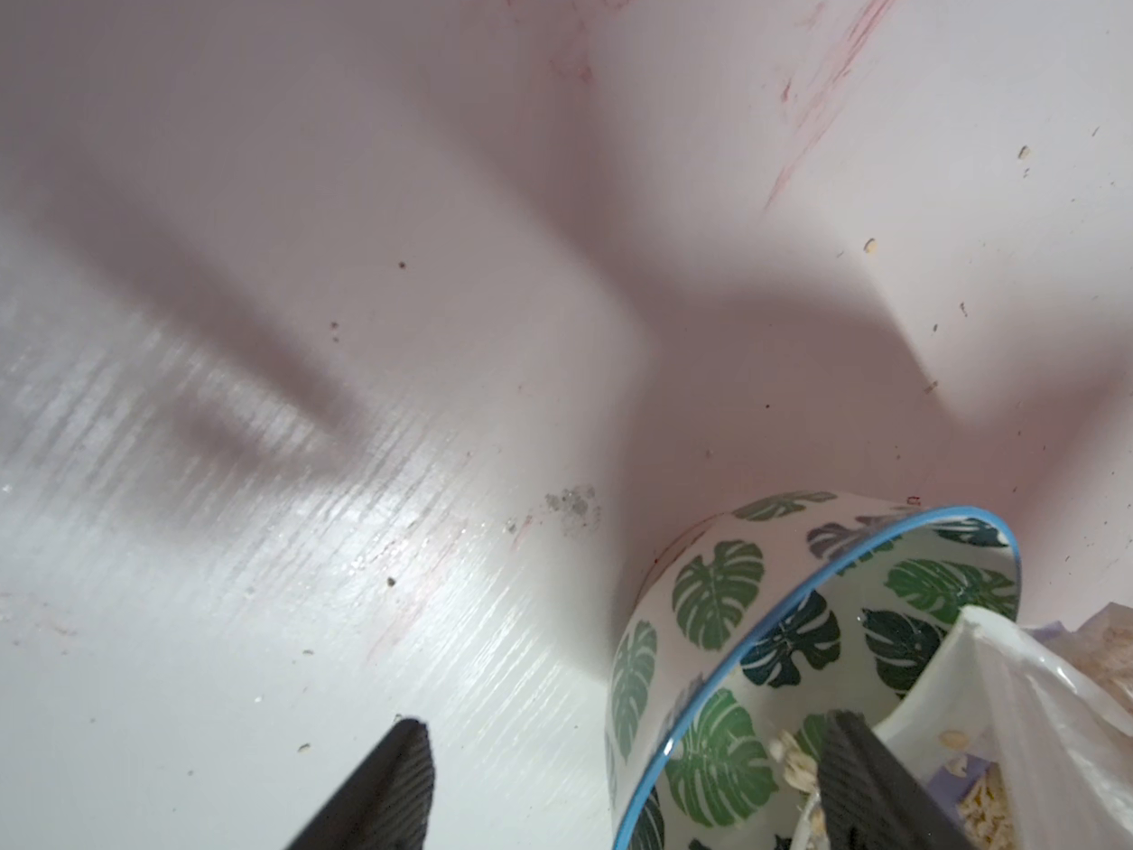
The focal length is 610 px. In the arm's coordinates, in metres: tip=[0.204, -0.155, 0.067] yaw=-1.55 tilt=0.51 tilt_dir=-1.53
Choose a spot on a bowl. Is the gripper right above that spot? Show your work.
Bowl: pixel (713, 604)
Going straight down, the gripper lands at: (504, 534)
Gap right in the image ≈ 0.029 m
Gap up in the image ≈ -0.001 m
Image right, in the arm's axes = (cos(yaw), sin(yaw)) = (cos(-1.55), sin(-1.55)) = (0.021, -1.000)
Image up, in the arm's axes = (-sin(yaw), cos(yaw)) = (1.000, 0.021)
Move = gap right × image right + gap up × image up = 0.029 × (0.021, -1.000) + (-0.001) × (1.000, 0.021) = (0.000, -0.029) m
Target = tip + move = (0.204, -0.155) + (0.000, -0.029) = (0.204, -0.184) m
Distance to move = √(0.000² + (-0.029)²) = 0.029 m
Lined up (within 0.02 m)? 0.029 ≥ 0.02, so no
